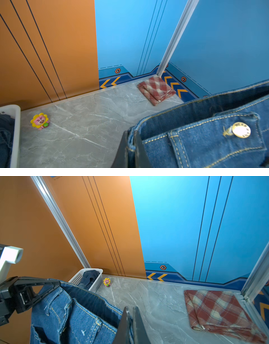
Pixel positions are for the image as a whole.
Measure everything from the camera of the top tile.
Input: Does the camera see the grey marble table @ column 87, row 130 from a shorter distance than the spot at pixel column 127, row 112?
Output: Yes
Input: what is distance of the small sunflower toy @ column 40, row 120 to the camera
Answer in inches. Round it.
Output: 16 in
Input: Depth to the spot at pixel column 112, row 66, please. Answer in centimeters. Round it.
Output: 62 cm
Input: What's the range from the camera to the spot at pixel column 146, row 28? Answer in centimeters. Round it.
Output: 57 cm
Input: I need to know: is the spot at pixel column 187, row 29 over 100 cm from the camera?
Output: No
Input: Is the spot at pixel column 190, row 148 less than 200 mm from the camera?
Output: Yes
